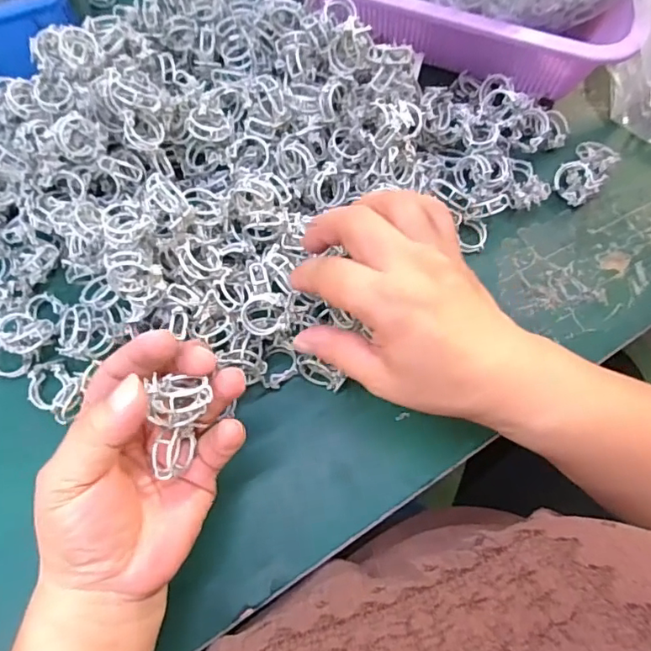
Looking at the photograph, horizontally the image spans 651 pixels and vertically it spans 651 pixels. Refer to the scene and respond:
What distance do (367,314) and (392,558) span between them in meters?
0.140

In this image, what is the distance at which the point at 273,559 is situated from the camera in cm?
30.2

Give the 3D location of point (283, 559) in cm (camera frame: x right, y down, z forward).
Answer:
(-2.5, 13.8, 30.3)

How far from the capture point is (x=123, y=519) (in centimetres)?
22.1

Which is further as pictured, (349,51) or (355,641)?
(349,51)

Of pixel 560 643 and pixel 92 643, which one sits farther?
pixel 92 643

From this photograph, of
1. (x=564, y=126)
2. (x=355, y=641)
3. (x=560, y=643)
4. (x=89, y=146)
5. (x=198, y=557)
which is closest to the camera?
(x=560, y=643)

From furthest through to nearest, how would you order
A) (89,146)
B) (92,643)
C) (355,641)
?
1. (89,146)
2. (92,643)
3. (355,641)

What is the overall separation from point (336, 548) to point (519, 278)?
0.217 metres

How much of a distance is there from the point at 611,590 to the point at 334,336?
0.157 m

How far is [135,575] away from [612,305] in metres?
0.329

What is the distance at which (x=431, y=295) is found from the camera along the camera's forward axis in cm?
23.0

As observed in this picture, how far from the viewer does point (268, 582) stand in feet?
0.974

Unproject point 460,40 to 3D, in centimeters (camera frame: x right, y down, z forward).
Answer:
(10.1, -21.4, 38.5)

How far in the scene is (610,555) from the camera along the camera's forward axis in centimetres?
19.6

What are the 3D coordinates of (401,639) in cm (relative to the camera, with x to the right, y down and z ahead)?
(2.8, 11.6, 18.9)

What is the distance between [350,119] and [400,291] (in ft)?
0.534

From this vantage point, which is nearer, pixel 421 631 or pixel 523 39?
pixel 421 631

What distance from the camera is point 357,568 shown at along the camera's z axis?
27.8cm

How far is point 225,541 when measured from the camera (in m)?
0.304

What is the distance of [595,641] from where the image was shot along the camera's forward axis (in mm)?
166

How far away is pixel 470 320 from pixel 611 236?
19.7 centimetres

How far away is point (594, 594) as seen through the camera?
0.181m
